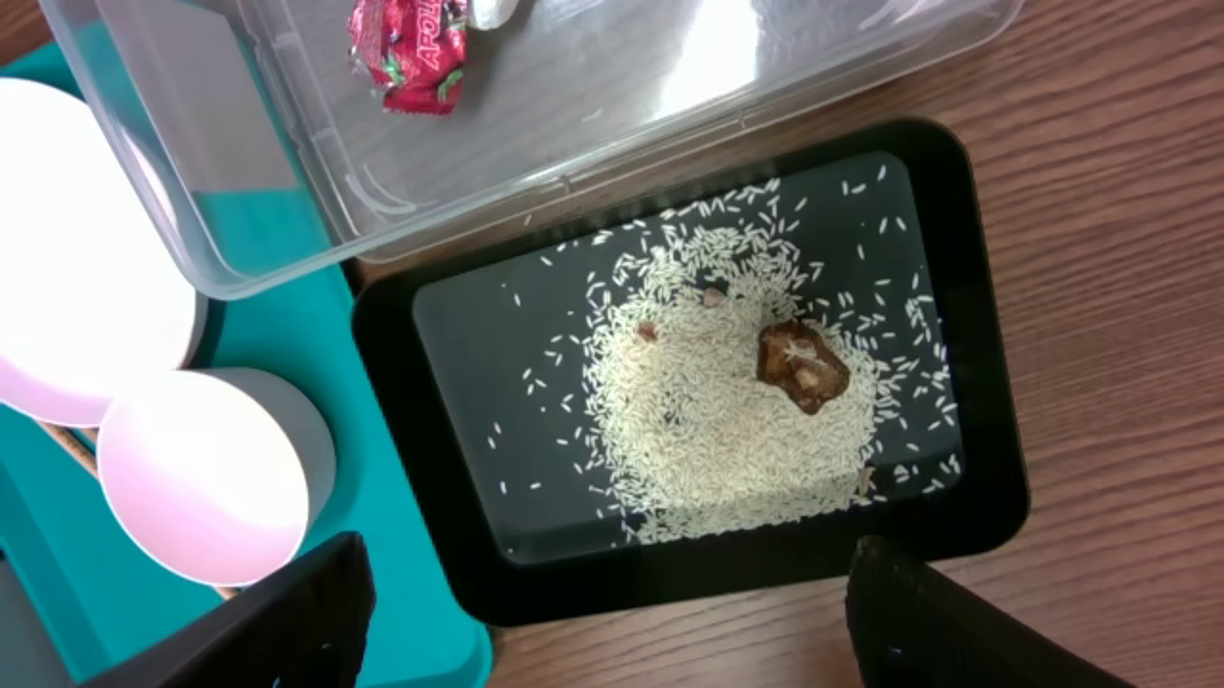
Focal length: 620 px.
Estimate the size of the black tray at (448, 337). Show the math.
Physical span ≈ 27.2 cm
Edges: (417, 493), (996, 318)
Span in pixels = sqrt((996 - 417)^2 + (493 - 318)^2) = 605 px
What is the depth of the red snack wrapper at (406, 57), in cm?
25.0
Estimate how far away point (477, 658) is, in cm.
36.6
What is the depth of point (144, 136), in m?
0.22
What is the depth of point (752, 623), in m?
0.34
